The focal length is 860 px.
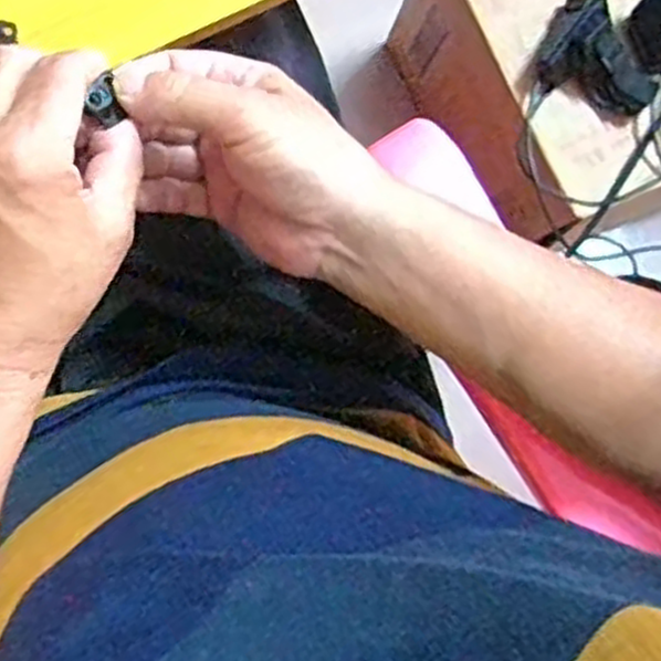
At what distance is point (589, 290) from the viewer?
38.0 centimetres

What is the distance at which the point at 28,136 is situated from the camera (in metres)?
0.29

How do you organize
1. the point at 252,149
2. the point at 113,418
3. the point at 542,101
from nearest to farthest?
the point at 252,149 < the point at 113,418 < the point at 542,101

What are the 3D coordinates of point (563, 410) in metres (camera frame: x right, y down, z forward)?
(0.097, 0.033, 0.384)

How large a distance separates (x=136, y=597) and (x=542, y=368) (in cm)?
19.0

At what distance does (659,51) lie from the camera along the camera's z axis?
2.317 ft

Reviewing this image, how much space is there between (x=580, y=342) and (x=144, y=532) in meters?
0.19

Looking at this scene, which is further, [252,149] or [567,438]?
[567,438]

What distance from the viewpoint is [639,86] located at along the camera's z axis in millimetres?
715

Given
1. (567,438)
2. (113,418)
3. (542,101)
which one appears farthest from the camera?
(542,101)

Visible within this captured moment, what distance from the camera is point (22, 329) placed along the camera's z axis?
1.009 feet

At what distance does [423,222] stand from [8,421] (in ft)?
0.60

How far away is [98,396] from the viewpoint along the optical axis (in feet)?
1.50

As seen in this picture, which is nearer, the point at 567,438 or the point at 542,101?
the point at 567,438

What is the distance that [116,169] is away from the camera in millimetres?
339

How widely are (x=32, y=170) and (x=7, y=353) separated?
0.225 ft

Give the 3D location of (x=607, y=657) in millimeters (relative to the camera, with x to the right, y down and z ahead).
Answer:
(70, 83, 238)

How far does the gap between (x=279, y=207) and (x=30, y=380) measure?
0.399ft

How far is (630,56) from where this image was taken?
712 millimetres

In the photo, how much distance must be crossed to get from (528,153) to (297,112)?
0.41 meters

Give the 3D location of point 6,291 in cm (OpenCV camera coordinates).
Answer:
(-11.8, -1.4, 29.8)

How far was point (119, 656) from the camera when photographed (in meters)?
0.30
